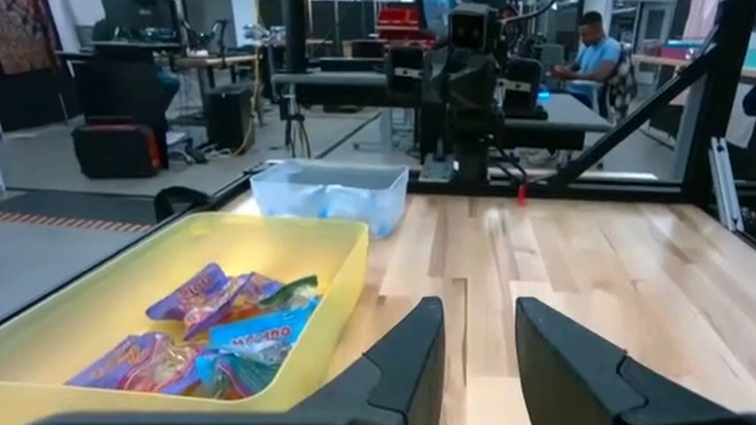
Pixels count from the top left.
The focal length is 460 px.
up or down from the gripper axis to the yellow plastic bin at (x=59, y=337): down
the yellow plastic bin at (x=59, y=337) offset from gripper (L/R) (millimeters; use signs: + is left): +261
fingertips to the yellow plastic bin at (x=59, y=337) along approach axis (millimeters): 162
